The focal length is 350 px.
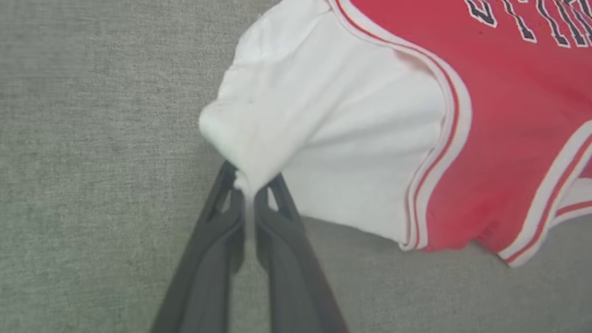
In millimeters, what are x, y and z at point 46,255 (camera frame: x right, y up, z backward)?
(-98, -35, -130)

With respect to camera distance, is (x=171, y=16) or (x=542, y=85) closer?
(x=171, y=16)

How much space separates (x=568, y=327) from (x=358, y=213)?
0.508ft

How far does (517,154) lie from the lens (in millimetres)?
194

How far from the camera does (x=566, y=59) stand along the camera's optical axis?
0.25 meters

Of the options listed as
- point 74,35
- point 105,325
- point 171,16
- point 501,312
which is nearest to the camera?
point 105,325

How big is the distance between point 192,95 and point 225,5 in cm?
6.3

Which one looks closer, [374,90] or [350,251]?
[374,90]

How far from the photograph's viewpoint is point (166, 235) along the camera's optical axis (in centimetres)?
14.7

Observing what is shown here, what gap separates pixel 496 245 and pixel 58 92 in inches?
9.26

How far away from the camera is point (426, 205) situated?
176 mm

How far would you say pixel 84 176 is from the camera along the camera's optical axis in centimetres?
14.1

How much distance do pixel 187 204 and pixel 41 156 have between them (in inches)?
2.56

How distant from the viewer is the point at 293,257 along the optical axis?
7.2 centimetres

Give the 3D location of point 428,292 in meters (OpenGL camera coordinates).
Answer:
(0.067, -0.063, -0.184)

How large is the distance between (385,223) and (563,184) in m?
0.11

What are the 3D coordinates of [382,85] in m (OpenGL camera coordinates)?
(0.038, 0.036, -0.154)

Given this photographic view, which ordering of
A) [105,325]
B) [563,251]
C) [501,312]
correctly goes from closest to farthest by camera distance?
[105,325] → [501,312] → [563,251]

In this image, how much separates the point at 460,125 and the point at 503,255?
0.09 metres

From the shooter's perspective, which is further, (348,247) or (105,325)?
(348,247)

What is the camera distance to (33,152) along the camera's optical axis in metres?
0.14

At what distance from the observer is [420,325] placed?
17.9 centimetres

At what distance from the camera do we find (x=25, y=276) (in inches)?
4.97
